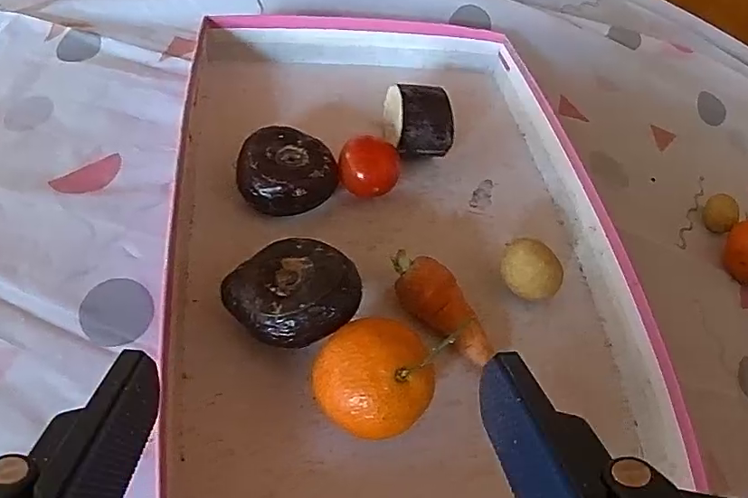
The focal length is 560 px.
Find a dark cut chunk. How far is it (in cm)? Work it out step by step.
Location: (422, 120)
Endpoints: (415, 83), (421, 157)
Size in the image = √((421 − 415)² + (157 − 83)²) = 74 px
Physical size ≈ 3.6 cm
Distance = focal length × physical size / size in the image = 560 × 3.6 / 74 = 27.2 cm
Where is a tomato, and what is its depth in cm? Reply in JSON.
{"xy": [370, 165], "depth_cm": 24.6}
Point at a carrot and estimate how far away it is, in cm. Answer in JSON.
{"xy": [436, 295], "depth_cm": 21.0}
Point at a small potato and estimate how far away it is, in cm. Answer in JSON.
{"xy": [531, 269], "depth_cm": 21.9}
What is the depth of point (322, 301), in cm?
18.9
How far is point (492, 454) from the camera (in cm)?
18.5
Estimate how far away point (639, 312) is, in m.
0.202
